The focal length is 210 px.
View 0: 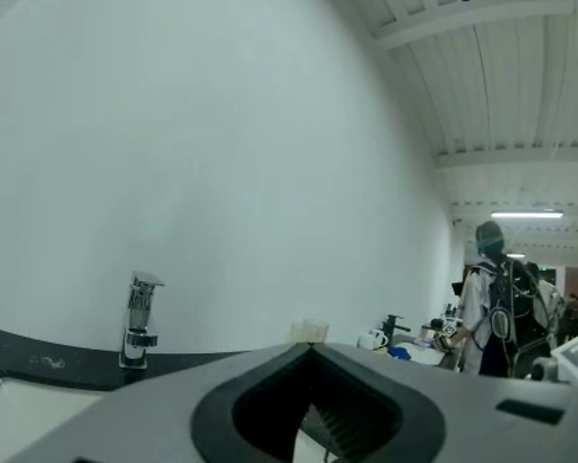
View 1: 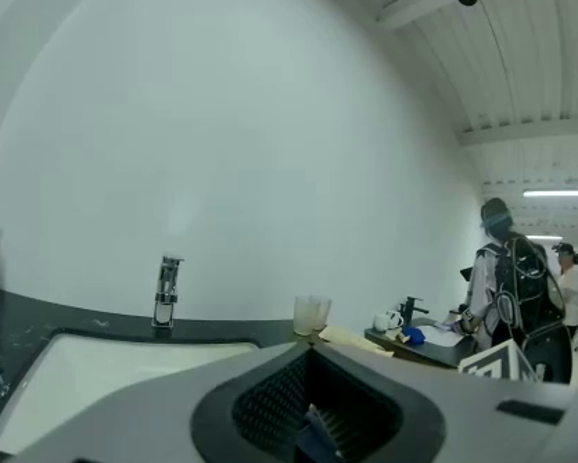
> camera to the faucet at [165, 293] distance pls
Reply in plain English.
17.4 in, roughly.
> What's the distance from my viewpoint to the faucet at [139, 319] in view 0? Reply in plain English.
It's roughly 12.0 in from the lens.
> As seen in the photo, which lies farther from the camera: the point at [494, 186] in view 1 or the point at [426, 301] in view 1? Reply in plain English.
That's the point at [494, 186] in view 1.
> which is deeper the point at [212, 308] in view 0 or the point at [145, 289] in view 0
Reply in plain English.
It's the point at [212, 308] in view 0.
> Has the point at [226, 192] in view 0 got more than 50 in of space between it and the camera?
No.
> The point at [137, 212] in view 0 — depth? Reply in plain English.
14.8 in or so.
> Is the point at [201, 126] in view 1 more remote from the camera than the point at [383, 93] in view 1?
No.
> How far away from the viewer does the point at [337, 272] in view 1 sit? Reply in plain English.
The depth is 33.0 in.
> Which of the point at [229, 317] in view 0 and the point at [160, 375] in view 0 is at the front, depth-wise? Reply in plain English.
The point at [160, 375] in view 0 is closest.
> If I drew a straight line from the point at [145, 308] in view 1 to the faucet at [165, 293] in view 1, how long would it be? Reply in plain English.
It's about 4.3 in.
